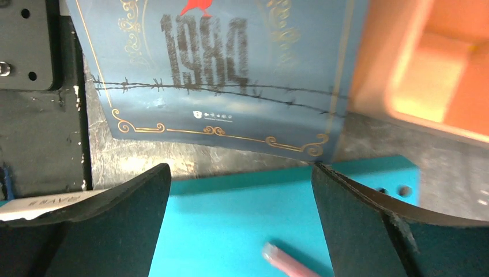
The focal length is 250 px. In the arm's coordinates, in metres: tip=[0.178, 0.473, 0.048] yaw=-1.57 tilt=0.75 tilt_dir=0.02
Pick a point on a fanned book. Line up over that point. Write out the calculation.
Fanned book: pixel (223, 73)
Spot straight below the gripper: (242, 155)
Offset right in the image ≈ -0.008 m
Offset up in the image ≈ 0.054 m
Image right, in the arm's axes = (cos(yaw), sin(yaw)) = (cos(-1.57), sin(-1.57)) = (0.001, -1.000)
Image up, in the arm's axes = (-sin(yaw), cos(yaw)) = (1.000, 0.001)
Move = offset right × image right + offset up × image up = -0.008 × (0.001, -1.000) + 0.054 × (1.000, 0.001) = (0.054, 0.008) m
Target = tip + move = (0.178, 0.473) + (0.054, 0.008) = (0.232, 0.481) m
Distance to move = √(0.054² + 0.008²) = 0.055 m
Lined up before moving (within 0.02 m)? 0.055 ≥ 0.02, so no
